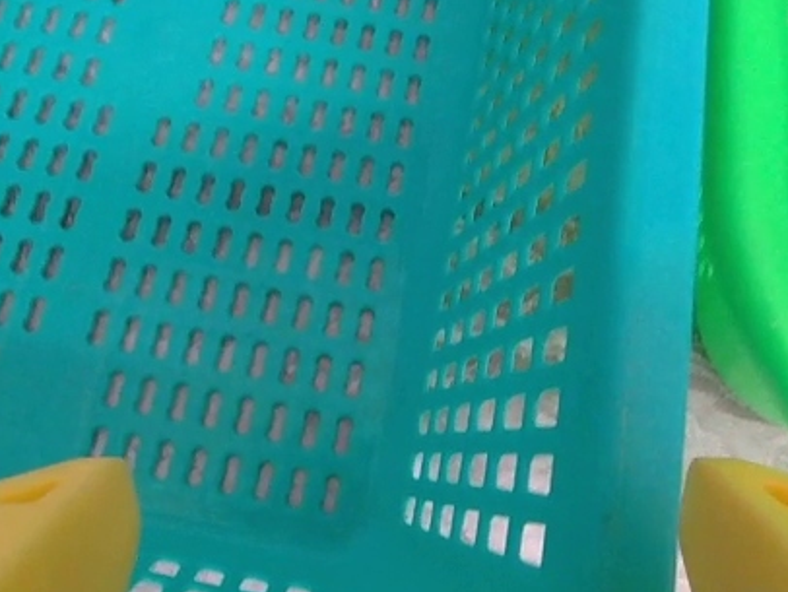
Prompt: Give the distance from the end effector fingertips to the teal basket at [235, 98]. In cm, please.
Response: 16.9

